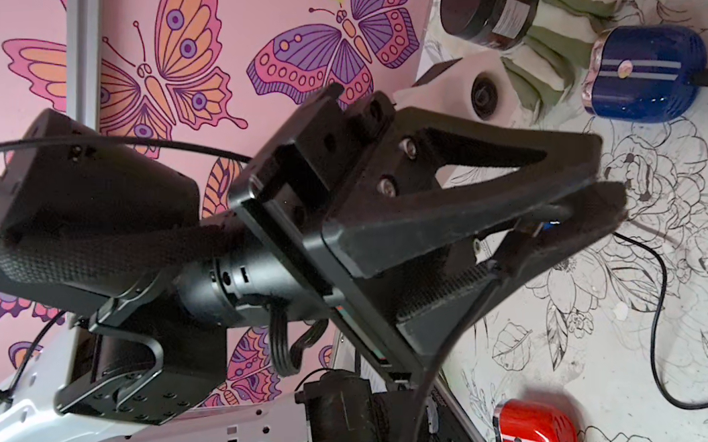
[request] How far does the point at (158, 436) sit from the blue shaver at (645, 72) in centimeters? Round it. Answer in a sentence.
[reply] A straight line from the blue shaver at (645, 72) to the point at (158, 436) would be 46 centimetres long.
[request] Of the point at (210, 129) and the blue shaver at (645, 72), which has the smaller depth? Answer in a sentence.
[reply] Measured from the camera, the closer of the point at (210, 129) and the blue shaver at (645, 72) is the blue shaver at (645, 72).
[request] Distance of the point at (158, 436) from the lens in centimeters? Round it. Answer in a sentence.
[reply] Along the camera's viewing axis, the point at (158, 436) is 42 centimetres out.
